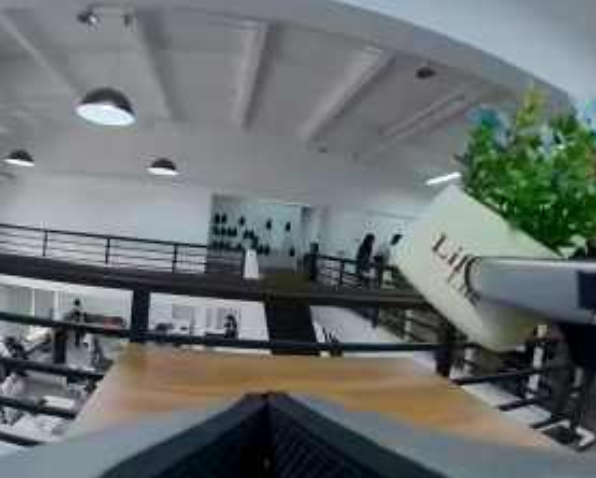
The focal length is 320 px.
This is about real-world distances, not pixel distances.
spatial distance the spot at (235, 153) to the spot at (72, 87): 358 centimeters.
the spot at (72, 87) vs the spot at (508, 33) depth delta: 299 centimeters.
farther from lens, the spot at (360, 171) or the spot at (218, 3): The spot at (360, 171).
